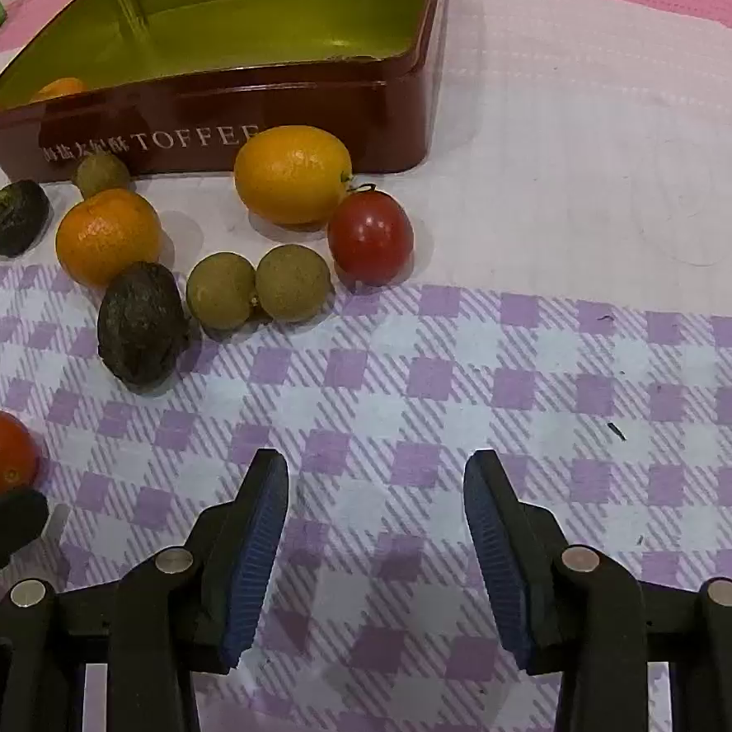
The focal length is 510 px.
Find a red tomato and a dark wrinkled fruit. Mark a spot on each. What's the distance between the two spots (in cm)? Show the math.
Red tomato: pixel (370, 236), depth ~ 15.2 cm
Dark wrinkled fruit: pixel (141, 314), depth ~ 14.1 cm
Difference across the image ~ 7.2 cm
Depth difference = 15.2 - 14.1 = 1.1 cm
Total distance = sqrt(difference across the image**2 + depth difference**2) = sqrt(7.2**2 + 1.1**2) = 7.3 cm
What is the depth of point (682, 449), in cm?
13.1
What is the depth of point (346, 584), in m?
0.125
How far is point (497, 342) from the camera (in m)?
0.153
